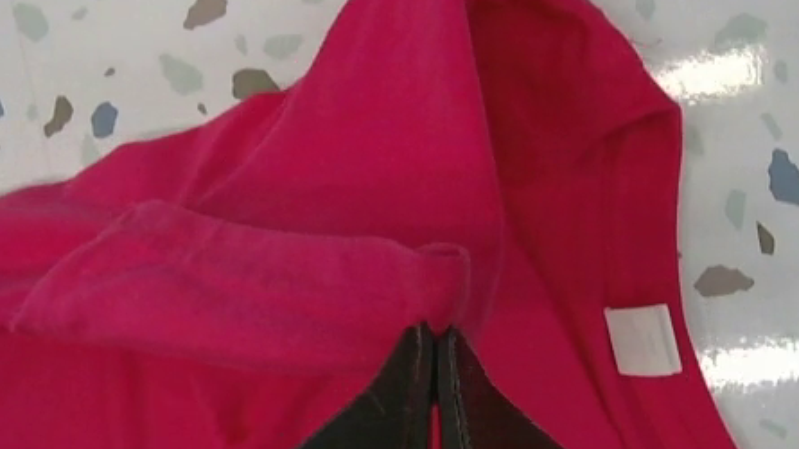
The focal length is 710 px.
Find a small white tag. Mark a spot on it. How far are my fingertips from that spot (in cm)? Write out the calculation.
Where the fingertips would meet: at (435, 345), depth ≈ 14.9 cm
Small white tag: at (645, 347), depth ≈ 25.7 cm
Ahead = object depth − fingertip depth = 25.7 − 14.9 = 10.8 cm
Right of the fingertips ≈ 7.6 cm
Down from the fingertips ≈ 1.4 cm
Distance = √(ahead² + right² + down²) = √(10.8² + 7.6² + 1.4²) = 13.3 cm
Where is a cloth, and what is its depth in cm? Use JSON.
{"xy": [465, 169], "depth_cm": 20.6}
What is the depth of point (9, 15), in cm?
30.4
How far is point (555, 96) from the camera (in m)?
0.263
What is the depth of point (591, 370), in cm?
27.2
